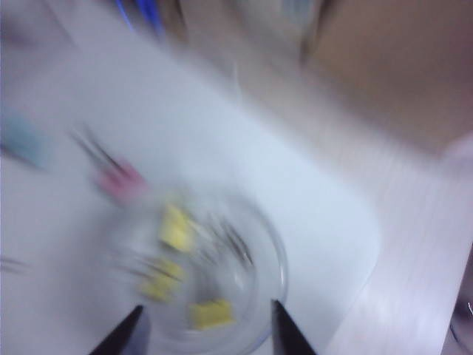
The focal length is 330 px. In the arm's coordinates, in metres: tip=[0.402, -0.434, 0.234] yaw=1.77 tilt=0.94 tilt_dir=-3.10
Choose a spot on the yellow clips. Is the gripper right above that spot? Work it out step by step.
Yellow clips: pixel (211, 314)
Where the gripper would land: (176, 321)
Gap right in the image ≈ 0.023 m
Gap up in the image ≈ 0.004 m
Image right, in the arm's axes = (cos(yaw), sin(yaw)) = (cos(1.77), sin(1.77)) = (-0.198, 0.980)
Image up, in the arm's axes = (-sin(yaw), cos(yaw)) = (-0.980, -0.198)
Move = gap right × image right + gap up × image up = 0.023 × (-0.198, 0.980) + 0.004 × (-0.980, -0.198) = (-0.008, 0.022) m
Target = tip + move = (0.402, -0.434) + (-0.008, 0.022) = (0.394, -0.412) m
Distance to move = √((-0.008)² + 0.022²) = 0.023 m
Lined up (within 0.02 m)? 0.023 ≥ 0.02, so no
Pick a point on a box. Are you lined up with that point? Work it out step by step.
Box: pixel (259, 245)
Where the gripper would land: (176, 321)
Gap right in the image ≈ 0.057 m
Gap up in the image ≈ 0.056 m
Image right, in the arm's axes = (cos(yaw), sin(yaw)) = (cos(1.77), sin(1.77)) = (-0.198, 0.980)
Image up, in the arm's axes = (-sin(yaw), cos(yaw)) = (-0.980, -0.198)
Move = gap right × image right + gap up × image up = 0.057 × (-0.198, 0.980) + 0.056 × (-0.980, -0.198) = (-0.066, 0.045) m
Target = tip + move = (0.402, -0.434) + (-0.066, 0.045) = (0.336, -0.389) m
Distance to move = √((-0.066)² + 0.045²) = 0.080 m
Lined up (within 0.02 m)? 0.080 ≥ 0.02, so no
